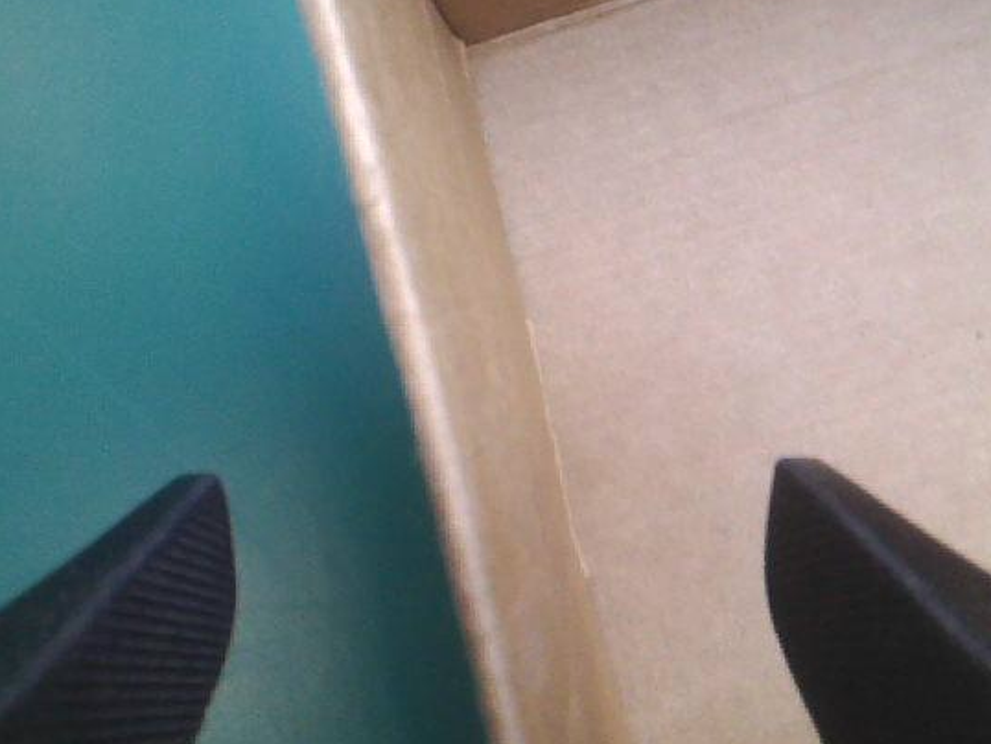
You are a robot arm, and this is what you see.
the box at pixel x=719, y=170 offset above or below gripper aim (wrist camera) - up: 28mm
jaw tip to the teal-green cover at pixel x=140, y=304 distance - 113mm
the box at pixel x=719, y=170 ahead of fingertips along the gripper's axis - 87mm
the box at pixel x=719, y=170 side relative to gripper (left/right) - right
